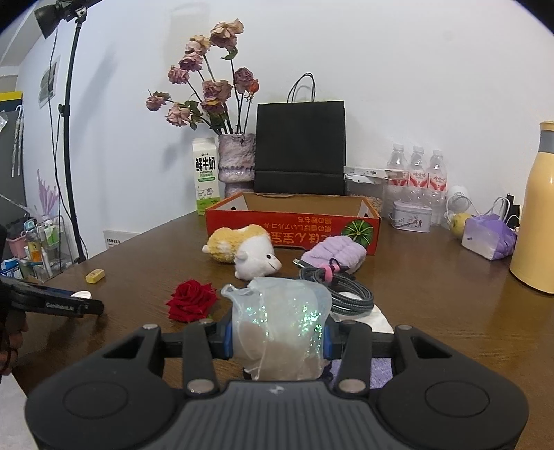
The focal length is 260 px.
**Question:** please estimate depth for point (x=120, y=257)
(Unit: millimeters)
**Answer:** ~446 millimeters

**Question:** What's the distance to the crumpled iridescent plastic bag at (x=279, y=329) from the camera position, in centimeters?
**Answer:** ~10.6 centimeters

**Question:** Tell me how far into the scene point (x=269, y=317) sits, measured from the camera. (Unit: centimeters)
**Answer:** ~10.9 centimeters

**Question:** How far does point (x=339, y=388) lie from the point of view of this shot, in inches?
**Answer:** ~2.2 inches

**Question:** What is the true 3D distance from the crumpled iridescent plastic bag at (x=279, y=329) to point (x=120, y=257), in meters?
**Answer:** ~0.463 meters

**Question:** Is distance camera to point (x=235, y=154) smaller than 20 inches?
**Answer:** no

